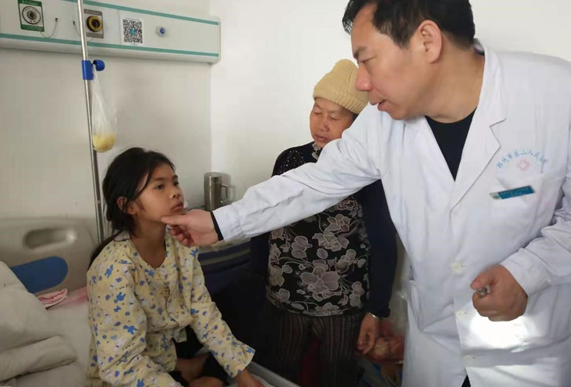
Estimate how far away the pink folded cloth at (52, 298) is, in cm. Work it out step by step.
Edges: (37, 298), (68, 290)
Physical span: about 12.9 cm
Apparent span = sqrt((68 - 37)^2 + (298 - 290)^2) = 32 px
Focal length: about 470 px
Depth = focal length * physical span / apparent span = 470 * 12.9 / 32 = 189.5 cm
